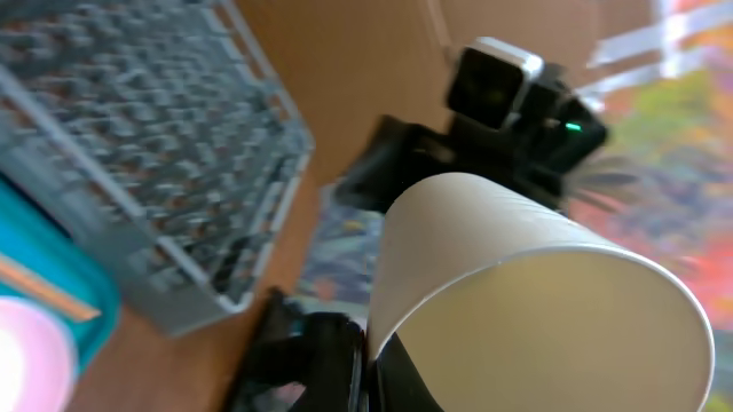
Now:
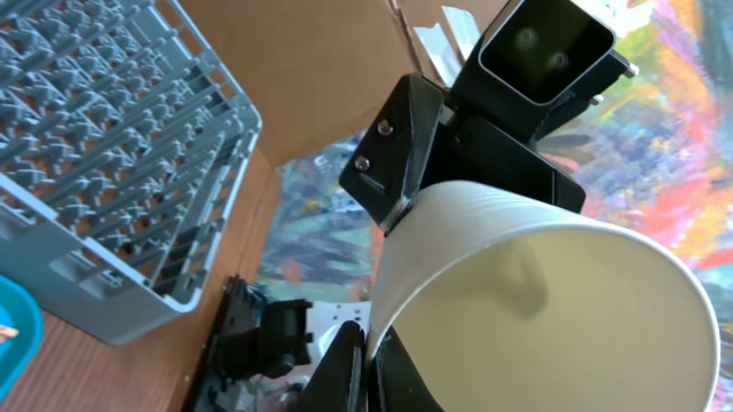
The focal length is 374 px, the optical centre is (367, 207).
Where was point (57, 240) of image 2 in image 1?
[136, 237]
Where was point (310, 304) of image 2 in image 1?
[346, 319]
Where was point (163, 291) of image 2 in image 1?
[217, 291]
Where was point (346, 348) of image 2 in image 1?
on the gripper
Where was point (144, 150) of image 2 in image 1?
[210, 163]
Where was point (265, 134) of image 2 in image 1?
[316, 157]
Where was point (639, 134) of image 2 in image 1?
[688, 177]
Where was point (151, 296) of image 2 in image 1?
[206, 296]
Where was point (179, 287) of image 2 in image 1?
[230, 290]
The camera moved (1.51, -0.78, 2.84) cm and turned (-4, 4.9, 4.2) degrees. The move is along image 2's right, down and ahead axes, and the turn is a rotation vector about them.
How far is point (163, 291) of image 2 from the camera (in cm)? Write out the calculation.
In image 1: (217, 291)
Lens distortion: small
Corrected for the turn = (217, 291) rotated by (4, -4.9, -4.2) degrees = (187, 279)
Shift in x = 187 - 163 = 24 px
Pixels from centre = 187 - 367 = -180 px
Depth = (focal length * move right - pixels from centre * move ahead) / shift = (374 * 1.51 - (-180) * 2.84) / 24 = (564.74 - (-511.2)) / 24 = 1075.94 / 24 = 44.8 cm
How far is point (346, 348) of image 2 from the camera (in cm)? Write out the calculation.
In image 1: it moves with the camera, so can't triangulate
Estimated depth: about 7.6 cm
